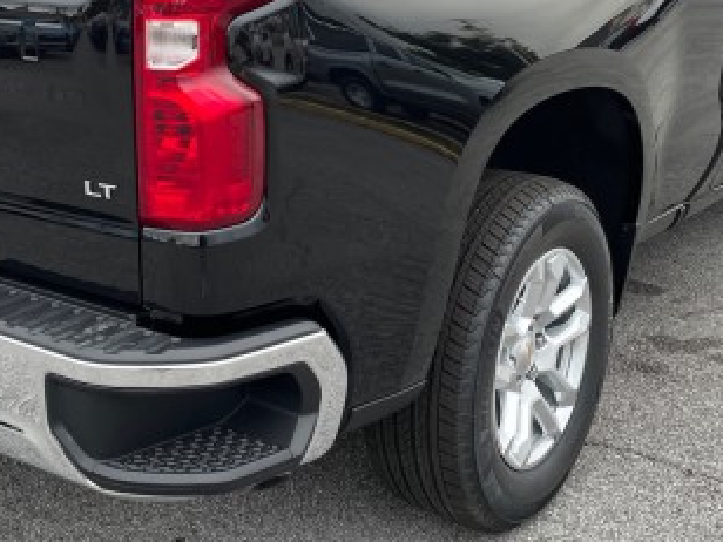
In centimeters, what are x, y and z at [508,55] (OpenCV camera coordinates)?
(30, -44, 241)

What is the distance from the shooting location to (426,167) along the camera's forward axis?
224 centimetres

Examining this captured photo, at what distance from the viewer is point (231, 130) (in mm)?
1896

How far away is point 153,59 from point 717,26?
6.75 feet

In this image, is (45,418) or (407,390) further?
(407,390)

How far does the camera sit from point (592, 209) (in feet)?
9.43

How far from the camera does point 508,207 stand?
2.61 m

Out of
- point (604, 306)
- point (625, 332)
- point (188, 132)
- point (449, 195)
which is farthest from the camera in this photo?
point (625, 332)

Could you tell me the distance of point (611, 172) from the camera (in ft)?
10.4

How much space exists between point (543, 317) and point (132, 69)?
1.32 m

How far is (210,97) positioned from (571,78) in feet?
3.53

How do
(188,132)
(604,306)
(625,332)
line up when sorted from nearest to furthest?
(188,132) → (604,306) → (625,332)

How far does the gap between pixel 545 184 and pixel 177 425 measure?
1.10m

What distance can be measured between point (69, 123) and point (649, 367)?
7.74 ft

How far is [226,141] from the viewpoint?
189 cm

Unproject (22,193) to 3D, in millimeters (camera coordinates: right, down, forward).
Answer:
(-611, -138, 2096)

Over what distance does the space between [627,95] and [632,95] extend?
21mm

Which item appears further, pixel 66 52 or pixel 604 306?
pixel 604 306

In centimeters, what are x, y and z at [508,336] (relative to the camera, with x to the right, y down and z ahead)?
(33, 14, 271)

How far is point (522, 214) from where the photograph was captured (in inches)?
103

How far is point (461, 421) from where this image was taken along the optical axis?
253 cm

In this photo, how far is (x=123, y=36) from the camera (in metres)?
1.88

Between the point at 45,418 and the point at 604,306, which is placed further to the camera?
the point at 604,306
